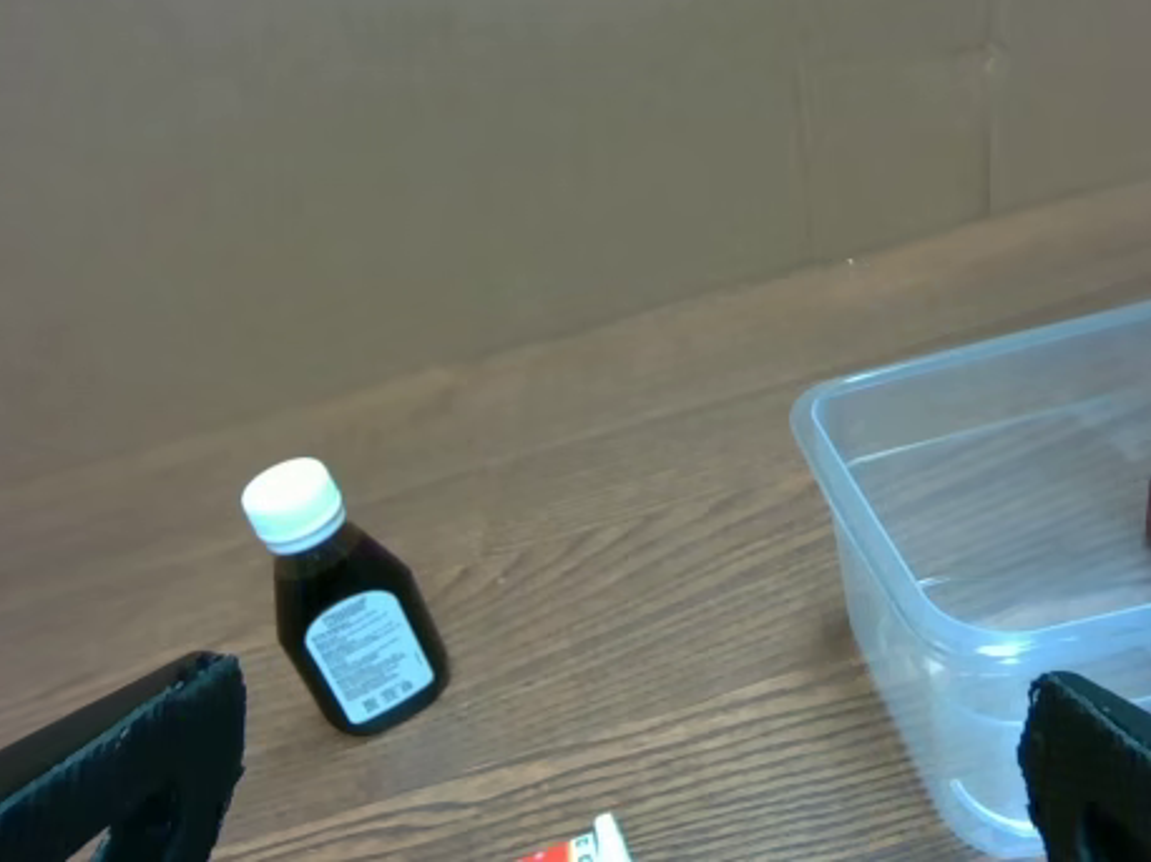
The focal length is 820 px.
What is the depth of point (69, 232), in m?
0.524
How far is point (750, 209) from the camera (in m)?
0.599
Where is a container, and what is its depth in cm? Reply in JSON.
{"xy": [988, 448], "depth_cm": 30.9}
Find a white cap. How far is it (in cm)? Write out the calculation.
Pixel: (290, 496)
Endpoints: (251, 527), (334, 485)
Apparent span = √((334 - 251)² + (527 - 485)²) = 93 px
Actual span ≈ 3.0 cm
Distance = focal length × actual span / apparent span = 820 × 3.0 / 93 = 26.5 cm
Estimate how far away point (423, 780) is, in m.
0.298
